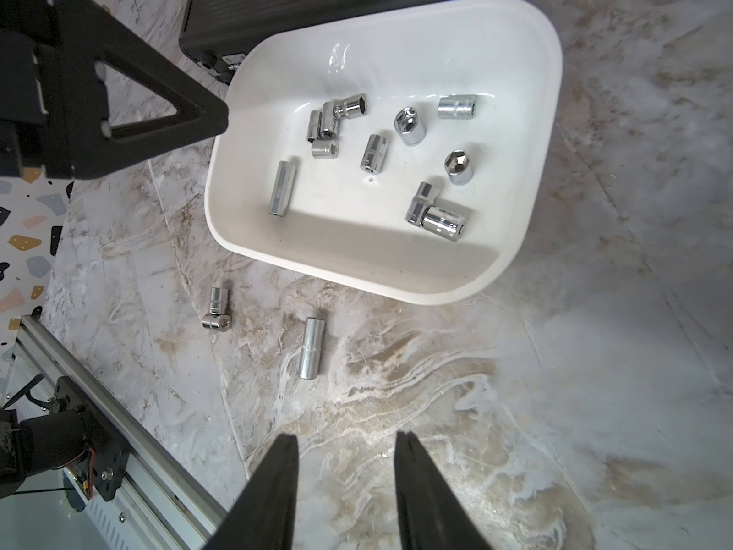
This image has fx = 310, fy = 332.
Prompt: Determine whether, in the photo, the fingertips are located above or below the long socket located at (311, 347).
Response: Below.

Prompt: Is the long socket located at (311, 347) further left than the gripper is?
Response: Yes.

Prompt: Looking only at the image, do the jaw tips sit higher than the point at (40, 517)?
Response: Yes.

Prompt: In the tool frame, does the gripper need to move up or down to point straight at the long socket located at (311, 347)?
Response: Down.

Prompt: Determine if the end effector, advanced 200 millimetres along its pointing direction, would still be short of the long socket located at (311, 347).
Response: No.

